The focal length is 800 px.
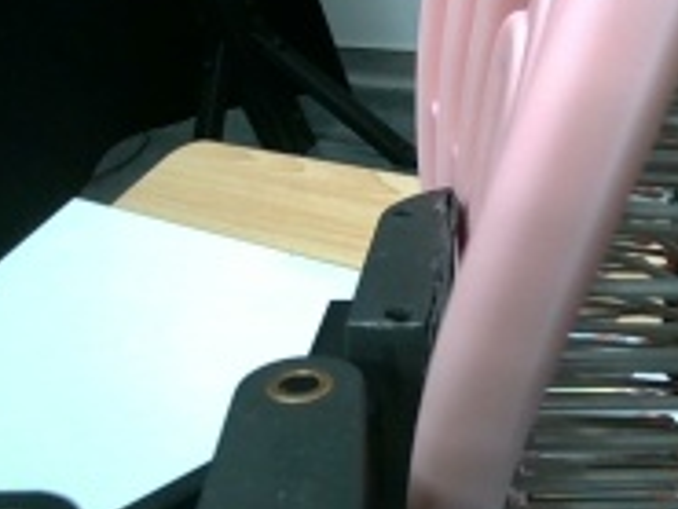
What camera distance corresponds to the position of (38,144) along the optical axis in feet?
4.92

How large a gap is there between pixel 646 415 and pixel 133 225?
491 mm

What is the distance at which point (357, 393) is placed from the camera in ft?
0.24

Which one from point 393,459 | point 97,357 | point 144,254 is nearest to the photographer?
point 393,459

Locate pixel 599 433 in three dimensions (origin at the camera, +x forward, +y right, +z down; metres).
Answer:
(0.072, 0.024, 0.017)

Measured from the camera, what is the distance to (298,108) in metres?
1.71

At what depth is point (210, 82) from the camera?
1.63 meters

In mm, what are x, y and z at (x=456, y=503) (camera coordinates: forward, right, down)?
(65, 10, 20)

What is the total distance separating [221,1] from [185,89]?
0.904ft

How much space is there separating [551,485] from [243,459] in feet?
0.10

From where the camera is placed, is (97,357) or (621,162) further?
(97,357)

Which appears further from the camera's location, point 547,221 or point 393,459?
point 393,459

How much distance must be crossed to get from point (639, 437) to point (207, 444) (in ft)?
1.08

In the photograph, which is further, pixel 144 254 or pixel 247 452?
pixel 144 254

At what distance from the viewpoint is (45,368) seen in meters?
0.47

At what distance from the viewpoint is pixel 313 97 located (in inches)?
63.00

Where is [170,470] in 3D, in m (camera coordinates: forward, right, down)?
(0.380, -0.072, 0.095)

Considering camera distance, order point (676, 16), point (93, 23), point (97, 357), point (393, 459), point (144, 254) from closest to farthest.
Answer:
point (676, 16)
point (393, 459)
point (97, 357)
point (144, 254)
point (93, 23)

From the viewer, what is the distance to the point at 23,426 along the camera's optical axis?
0.43 metres

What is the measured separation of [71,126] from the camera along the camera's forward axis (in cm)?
154.2

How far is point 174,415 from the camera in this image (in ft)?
1.33

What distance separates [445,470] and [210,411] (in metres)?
0.34
